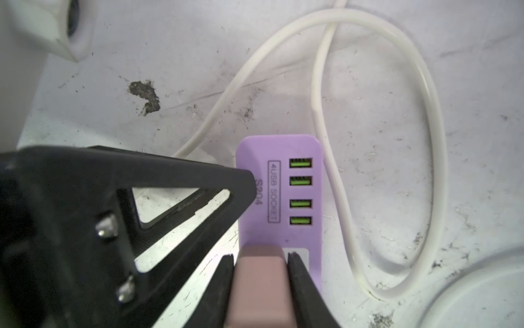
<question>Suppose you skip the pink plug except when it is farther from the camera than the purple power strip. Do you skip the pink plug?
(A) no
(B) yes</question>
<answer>(B)</answer>
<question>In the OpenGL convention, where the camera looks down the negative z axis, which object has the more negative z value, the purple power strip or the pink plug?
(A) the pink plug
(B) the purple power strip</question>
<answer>(B)</answer>
